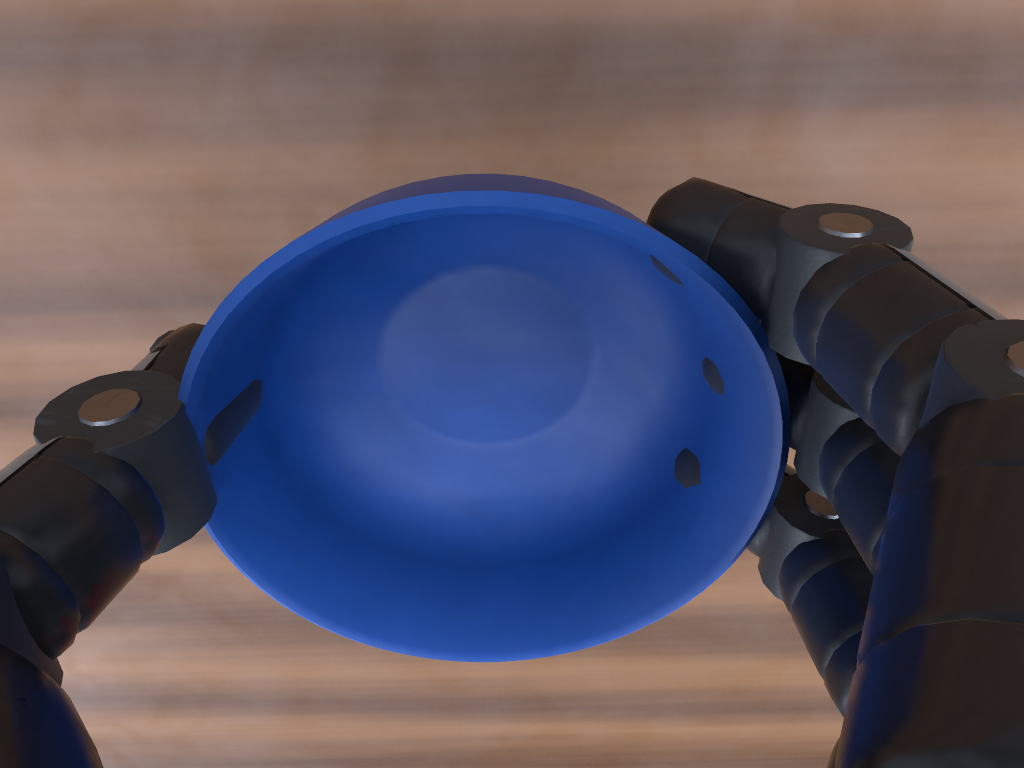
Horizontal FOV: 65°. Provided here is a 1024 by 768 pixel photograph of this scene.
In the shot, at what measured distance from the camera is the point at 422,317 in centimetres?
14.0

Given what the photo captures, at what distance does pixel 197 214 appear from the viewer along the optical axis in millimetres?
209

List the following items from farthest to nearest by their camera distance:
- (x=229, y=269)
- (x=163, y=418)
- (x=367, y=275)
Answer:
1. (x=229, y=269)
2. (x=367, y=275)
3. (x=163, y=418)

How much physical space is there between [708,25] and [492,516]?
12.2 cm

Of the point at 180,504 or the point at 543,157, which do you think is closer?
the point at 180,504

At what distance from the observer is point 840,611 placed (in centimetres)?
11.1

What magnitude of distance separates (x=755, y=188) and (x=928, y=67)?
0.153ft

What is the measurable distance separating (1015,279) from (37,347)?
275mm

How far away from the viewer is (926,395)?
7.9 centimetres

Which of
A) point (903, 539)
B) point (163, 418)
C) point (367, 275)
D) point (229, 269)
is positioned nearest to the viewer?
point (903, 539)

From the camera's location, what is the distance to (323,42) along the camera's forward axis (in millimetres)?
186

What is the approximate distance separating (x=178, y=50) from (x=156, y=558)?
172 millimetres

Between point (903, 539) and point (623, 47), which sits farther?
point (623, 47)

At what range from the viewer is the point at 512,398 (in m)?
0.151

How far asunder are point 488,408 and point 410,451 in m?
0.017

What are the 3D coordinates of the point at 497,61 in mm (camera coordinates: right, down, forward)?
(-3, -75, 189)

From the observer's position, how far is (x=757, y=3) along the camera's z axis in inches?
7.18

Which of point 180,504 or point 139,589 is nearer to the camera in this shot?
point 180,504

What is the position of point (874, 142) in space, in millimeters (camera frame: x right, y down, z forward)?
(90, -60, 200)

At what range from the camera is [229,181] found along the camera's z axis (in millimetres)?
204

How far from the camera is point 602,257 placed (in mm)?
129

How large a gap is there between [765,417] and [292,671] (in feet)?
0.841

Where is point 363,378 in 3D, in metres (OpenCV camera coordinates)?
(-0.027, -0.001, 0.146)
